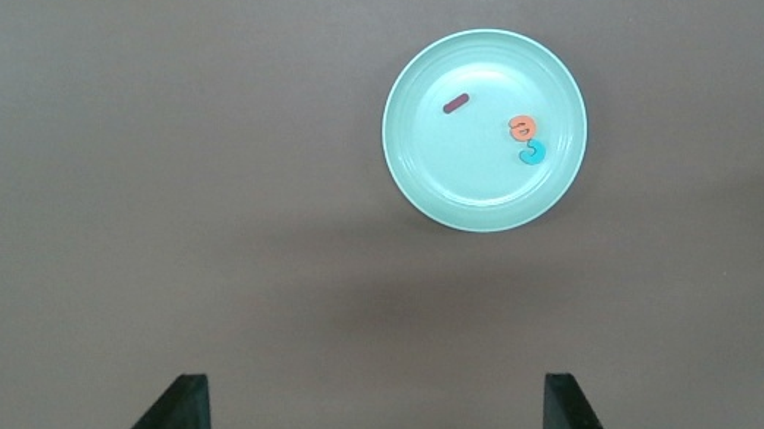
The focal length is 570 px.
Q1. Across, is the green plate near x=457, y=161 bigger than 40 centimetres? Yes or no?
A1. no

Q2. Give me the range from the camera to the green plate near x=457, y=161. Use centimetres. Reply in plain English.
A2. The range from the camera to the green plate near x=457, y=161 is 57.2 centimetres.

